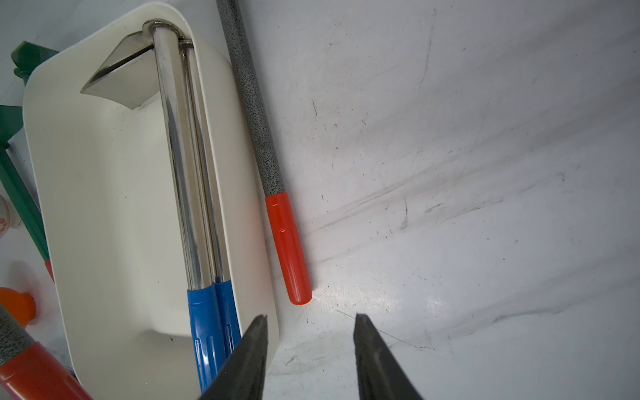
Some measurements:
Question: Compute the distance from the fingertips to the blue grip located at (x=203, y=299). [meters] Round it.
Answer: 0.16

